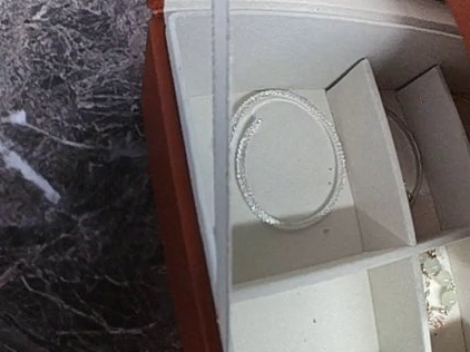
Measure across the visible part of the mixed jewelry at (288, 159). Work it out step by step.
True size ≈ 6.2 cm
Edges: (277, 89), (300, 228)
Apparent size = √((300 - 277)² + (228 - 89)²) = 141 px
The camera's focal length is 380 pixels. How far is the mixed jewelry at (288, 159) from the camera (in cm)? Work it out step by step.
Distance = focal length · true size / apparent size = 380 · 6.2 / 141 = 16.7 cm
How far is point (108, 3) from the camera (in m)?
0.154
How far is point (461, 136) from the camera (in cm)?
15.3
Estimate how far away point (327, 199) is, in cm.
16.2
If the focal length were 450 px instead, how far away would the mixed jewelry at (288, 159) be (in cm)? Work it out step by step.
Distance = focal length · true size / apparent size = 450 · 6.2 / 141 = 19.8 cm
